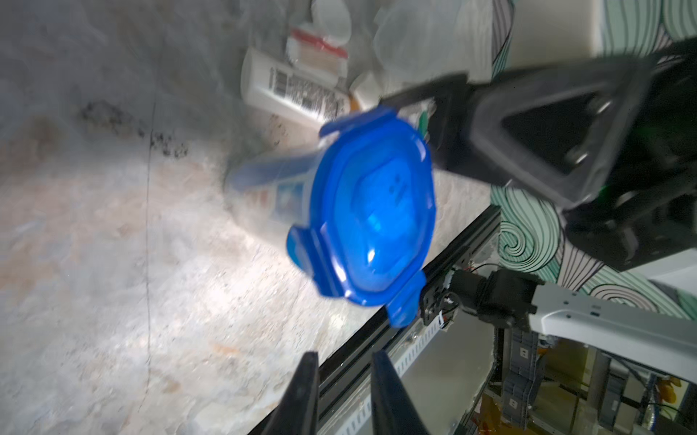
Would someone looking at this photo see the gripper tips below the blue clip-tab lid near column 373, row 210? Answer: yes
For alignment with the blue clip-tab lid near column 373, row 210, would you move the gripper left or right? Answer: right
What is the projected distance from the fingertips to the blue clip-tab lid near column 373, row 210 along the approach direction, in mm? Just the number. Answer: 39
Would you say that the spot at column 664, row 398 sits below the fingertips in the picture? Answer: yes
